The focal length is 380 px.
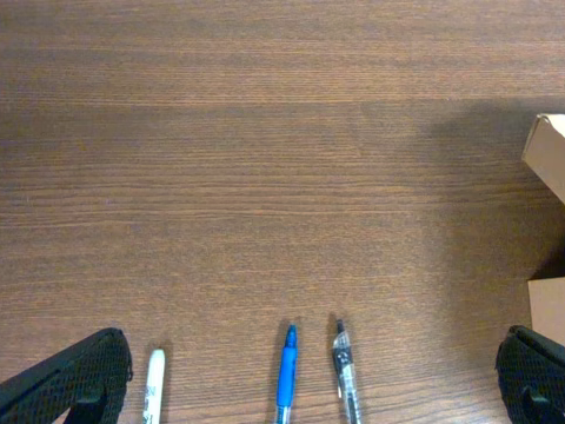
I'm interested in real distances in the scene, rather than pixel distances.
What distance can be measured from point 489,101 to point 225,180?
25.3 centimetres

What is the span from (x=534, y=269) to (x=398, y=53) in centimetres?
23.1

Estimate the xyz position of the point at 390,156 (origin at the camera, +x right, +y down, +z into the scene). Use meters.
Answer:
(0.095, -0.049, 0.330)

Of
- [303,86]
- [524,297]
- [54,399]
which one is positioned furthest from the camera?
[303,86]

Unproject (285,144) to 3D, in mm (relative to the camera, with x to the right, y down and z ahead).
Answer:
(3, -59, 338)

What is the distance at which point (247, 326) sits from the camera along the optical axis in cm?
30.0

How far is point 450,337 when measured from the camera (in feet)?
0.949

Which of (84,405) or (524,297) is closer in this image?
(84,405)

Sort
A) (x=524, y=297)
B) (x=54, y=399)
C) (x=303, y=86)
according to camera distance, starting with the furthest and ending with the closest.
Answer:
(x=303, y=86), (x=524, y=297), (x=54, y=399)

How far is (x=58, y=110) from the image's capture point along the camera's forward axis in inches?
14.00

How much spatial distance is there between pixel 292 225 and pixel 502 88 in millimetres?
238

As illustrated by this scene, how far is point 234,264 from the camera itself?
0.313 metres

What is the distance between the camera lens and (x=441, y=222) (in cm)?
31.3

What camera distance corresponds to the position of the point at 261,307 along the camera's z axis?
30.3 cm

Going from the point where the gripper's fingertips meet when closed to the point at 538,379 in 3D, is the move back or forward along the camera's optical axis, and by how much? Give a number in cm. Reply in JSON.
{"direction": "back", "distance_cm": 2.1}

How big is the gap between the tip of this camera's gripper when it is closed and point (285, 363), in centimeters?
20.4

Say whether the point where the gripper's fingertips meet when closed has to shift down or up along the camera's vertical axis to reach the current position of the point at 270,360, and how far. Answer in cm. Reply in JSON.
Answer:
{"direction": "down", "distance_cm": 8.0}

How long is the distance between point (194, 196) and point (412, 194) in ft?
0.607

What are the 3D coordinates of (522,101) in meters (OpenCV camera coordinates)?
(0.225, -0.104, 0.337)

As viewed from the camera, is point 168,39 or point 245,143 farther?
point 168,39

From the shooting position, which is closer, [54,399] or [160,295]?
[54,399]

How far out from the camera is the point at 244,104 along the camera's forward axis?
349 mm

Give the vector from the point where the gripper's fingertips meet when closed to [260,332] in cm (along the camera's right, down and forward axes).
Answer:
(-2.5, 5.9, 20.4)

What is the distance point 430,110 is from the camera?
340 millimetres

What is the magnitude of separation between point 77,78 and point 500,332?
0.426 m

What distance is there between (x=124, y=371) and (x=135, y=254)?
23.4 centimetres

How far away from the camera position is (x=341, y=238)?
0.314 metres
